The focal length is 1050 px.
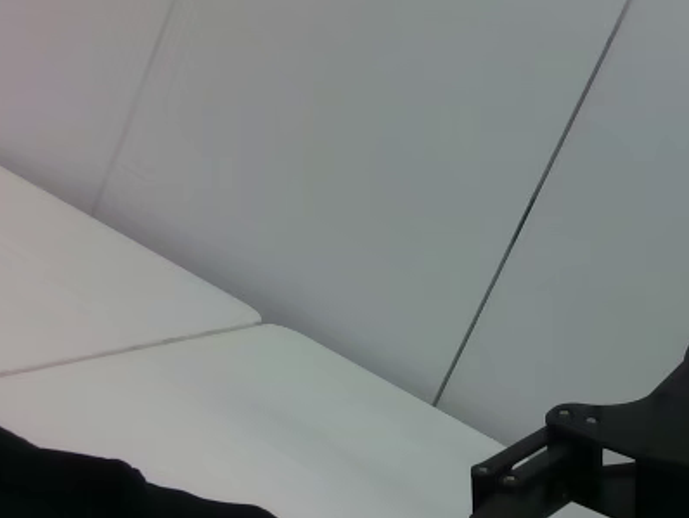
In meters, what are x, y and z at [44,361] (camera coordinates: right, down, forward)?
(-0.184, 0.064, 0.665)

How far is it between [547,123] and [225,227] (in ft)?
1.027

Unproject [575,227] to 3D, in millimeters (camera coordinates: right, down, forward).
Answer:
(196, -27, 886)

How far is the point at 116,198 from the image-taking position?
102.9cm

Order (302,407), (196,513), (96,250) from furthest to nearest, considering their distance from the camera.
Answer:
(96,250), (302,407), (196,513)

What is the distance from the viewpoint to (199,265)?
3.302 ft

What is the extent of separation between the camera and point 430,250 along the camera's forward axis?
931 millimetres

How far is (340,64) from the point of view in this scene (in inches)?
37.12

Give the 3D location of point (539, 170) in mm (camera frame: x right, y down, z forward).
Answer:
(165, -75, 892)

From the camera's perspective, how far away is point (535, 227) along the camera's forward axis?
2.943ft

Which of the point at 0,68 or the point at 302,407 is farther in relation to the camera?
the point at 0,68

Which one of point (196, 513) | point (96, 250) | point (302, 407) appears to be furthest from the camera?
point (96, 250)

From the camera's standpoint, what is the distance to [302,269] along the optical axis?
0.973 m

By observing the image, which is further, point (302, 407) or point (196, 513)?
point (302, 407)

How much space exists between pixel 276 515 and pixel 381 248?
1.261 ft

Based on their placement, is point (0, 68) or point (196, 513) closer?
point (196, 513)

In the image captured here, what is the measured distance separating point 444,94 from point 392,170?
3.16 inches

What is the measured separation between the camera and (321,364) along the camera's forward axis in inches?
35.36

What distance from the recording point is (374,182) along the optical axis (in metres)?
0.942

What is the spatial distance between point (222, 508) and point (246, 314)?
0.393m

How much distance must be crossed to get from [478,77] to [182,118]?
0.282m

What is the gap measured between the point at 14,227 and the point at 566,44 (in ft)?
1.571

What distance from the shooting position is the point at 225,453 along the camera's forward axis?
0.650 m
